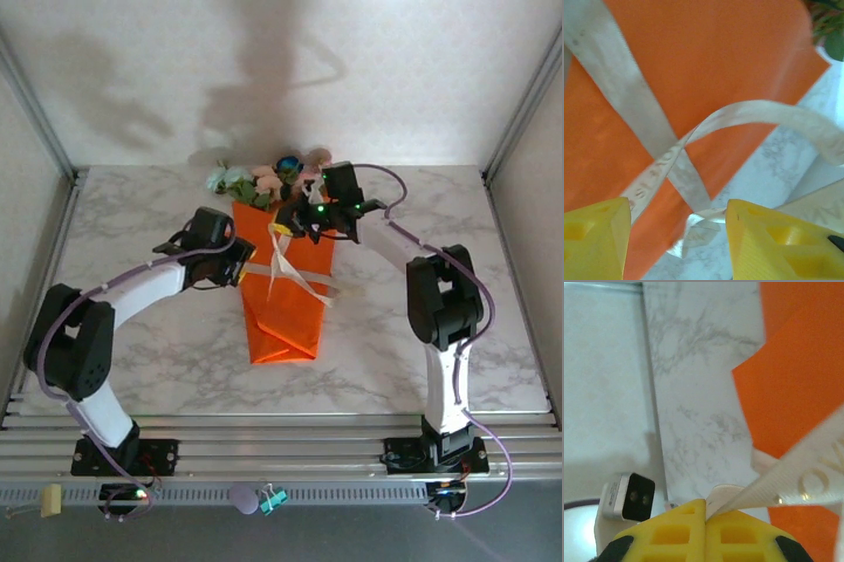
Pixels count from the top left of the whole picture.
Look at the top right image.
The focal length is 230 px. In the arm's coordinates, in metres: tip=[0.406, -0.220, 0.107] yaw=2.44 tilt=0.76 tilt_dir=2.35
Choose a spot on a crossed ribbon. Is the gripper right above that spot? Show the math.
Crossed ribbon: pixel (666, 155)
Going straight down, the gripper lands at: (598, 139)
Gap right in the picture ≈ 0.048 m
Gap up in the picture ≈ -0.033 m
Picture right, in the arm's axes = (cos(yaw), sin(yaw)) = (cos(2.44), sin(2.44)) = (-0.764, 0.645)
Picture up, in the arm's axes = (-sin(yaw), cos(yaw)) = (-0.645, -0.764)
Move = gap right × picture right + gap up × picture up = 0.048 × (-0.764, 0.645) + (-0.033) × (-0.645, -0.764) = (-0.015, 0.056) m
Goal = tip + move = (0.406, -0.220) + (-0.015, 0.056) = (0.391, -0.164) m
Length of the move = √((-0.015)² + 0.056²) = 0.058 m
Lined up (within 0.02 m)? 0.058 ≥ 0.02, so no
